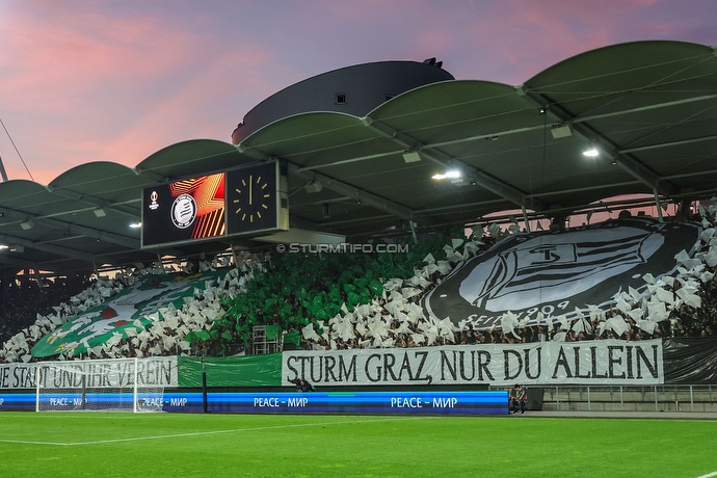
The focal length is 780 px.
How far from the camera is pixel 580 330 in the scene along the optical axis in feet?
90.2

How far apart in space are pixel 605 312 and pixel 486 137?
24.4ft

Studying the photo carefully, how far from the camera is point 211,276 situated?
4389cm

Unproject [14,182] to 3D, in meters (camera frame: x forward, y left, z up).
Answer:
(34.13, 15.10, 2.48)

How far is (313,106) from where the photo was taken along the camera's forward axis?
42.4 meters

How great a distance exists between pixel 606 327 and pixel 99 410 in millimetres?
20422

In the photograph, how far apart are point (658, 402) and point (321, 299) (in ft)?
52.1

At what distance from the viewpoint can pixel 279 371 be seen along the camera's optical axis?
105ft

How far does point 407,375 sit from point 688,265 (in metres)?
11.0

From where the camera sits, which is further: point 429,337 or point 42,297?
point 42,297

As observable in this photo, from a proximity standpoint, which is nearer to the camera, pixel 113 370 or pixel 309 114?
pixel 309 114

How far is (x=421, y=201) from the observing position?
37.1 m

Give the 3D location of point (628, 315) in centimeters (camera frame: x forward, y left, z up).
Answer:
(2693, -921, -261)

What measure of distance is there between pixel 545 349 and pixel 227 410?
41.2 feet

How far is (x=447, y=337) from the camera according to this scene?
30.7 metres

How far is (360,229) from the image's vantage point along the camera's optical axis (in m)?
43.1

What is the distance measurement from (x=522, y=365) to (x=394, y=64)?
2052cm

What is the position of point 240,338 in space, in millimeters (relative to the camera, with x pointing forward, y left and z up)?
(36382, 5499, -4624)

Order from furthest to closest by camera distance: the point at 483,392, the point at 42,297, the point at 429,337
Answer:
the point at 42,297 → the point at 429,337 → the point at 483,392

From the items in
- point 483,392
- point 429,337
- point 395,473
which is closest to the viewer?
point 395,473

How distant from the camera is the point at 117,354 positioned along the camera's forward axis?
1519 inches

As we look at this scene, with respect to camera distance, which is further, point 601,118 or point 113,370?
point 113,370

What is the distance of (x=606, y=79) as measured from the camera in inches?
890
